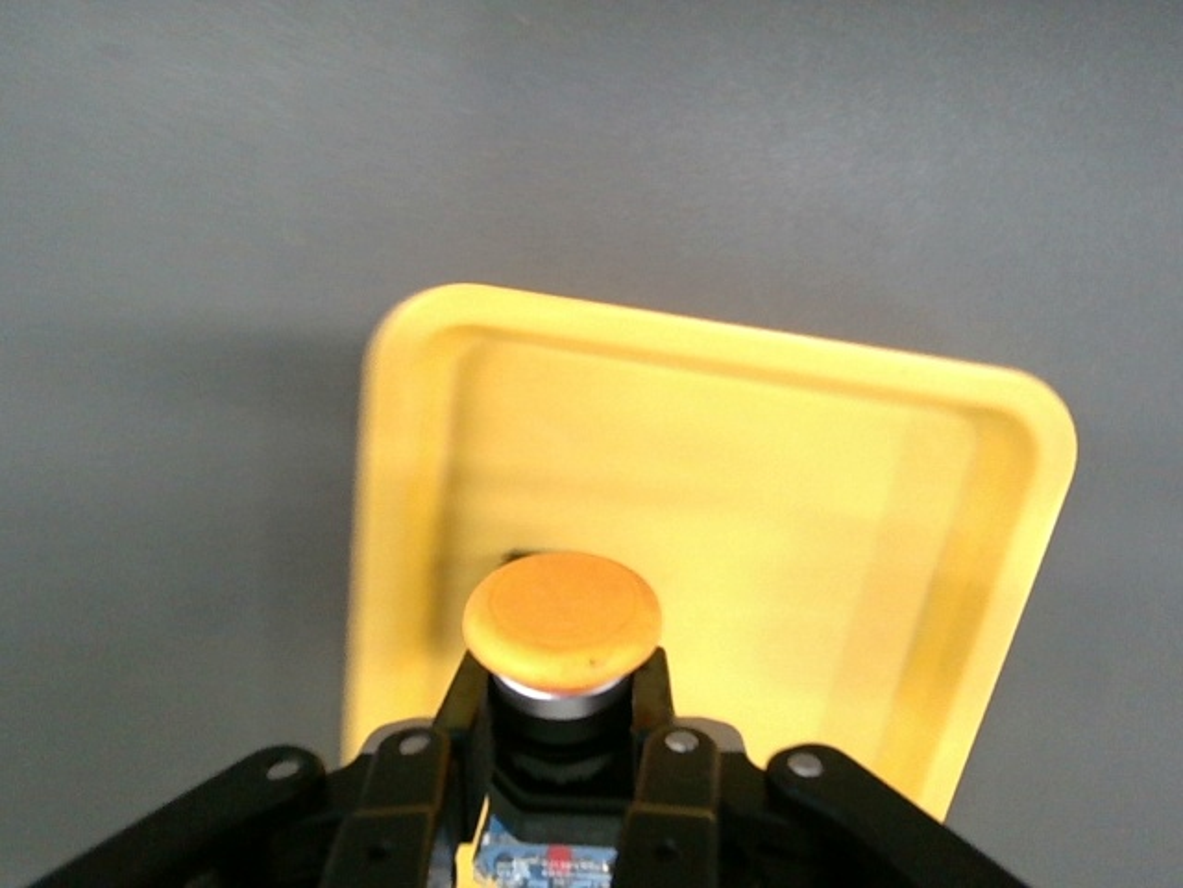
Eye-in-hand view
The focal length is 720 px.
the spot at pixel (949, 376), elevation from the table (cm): 2.8
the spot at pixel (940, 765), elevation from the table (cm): 2.8
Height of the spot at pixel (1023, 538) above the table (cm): 3.0
